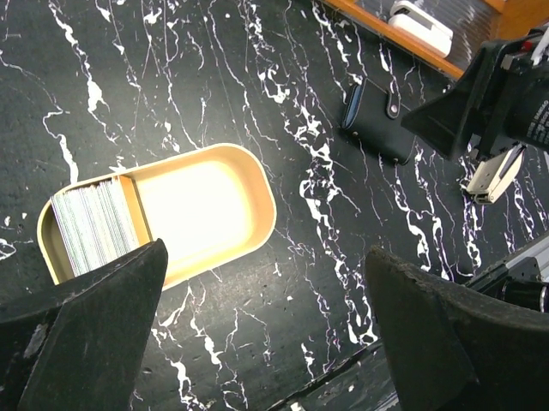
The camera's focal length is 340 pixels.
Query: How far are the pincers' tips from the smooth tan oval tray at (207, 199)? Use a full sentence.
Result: The gap from the gripper tips to the smooth tan oval tray at (207, 199) is around 194 mm.
